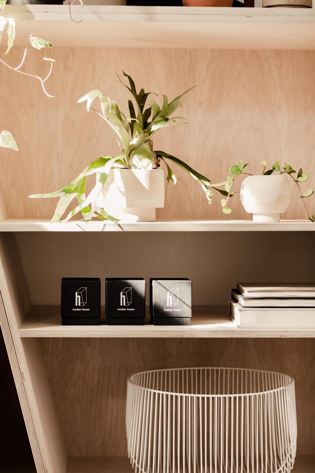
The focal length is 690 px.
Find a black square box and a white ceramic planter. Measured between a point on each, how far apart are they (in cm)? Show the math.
Black square box: at (125, 300), depth ≈ 144.5 cm
White ceramic planter: at (133, 194), depth ≈ 143.8 cm
Offset across the image ≈ 22.4 cm
Depth offset = 144.5 - 143.8 = 0.7 cm
Straight-line distance = sqrt(offset across the image^2 + depth offset^2) = sqrt(22.4^2 + 0.7^2) = 22.4 cm
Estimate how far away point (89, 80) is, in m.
1.640
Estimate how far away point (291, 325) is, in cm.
144.4
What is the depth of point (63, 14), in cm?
141.6
